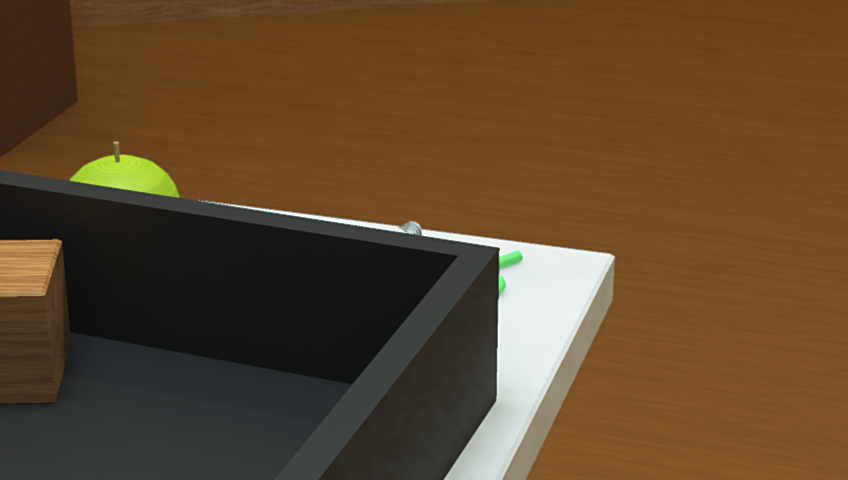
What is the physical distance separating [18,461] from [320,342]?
142 mm

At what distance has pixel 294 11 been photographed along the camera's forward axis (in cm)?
428.9

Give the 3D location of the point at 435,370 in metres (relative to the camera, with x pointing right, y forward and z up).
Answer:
(0.005, 0.720, -0.051)

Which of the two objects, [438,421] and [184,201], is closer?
[438,421]

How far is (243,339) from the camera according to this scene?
2.724ft

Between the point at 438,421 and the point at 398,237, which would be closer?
the point at 438,421

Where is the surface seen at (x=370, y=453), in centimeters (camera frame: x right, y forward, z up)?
(-1.9, 66.0, -7.7)

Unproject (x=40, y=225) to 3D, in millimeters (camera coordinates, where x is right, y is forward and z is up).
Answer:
(-177, 845, 7)

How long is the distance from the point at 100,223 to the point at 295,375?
0.370 ft

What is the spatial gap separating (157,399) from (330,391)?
7.6 centimetres

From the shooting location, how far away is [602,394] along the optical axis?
2659mm

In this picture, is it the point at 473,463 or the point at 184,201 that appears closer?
the point at 473,463

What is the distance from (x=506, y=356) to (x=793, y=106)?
2.989 metres

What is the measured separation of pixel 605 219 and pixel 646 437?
741mm

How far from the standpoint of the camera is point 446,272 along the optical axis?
758 mm

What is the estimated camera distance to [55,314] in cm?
80.7

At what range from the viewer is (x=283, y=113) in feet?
12.115

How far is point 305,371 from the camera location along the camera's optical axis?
82.5 cm

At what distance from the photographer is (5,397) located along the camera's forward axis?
79.9 centimetres

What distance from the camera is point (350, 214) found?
10.629 feet

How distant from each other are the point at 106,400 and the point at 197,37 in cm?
338.3
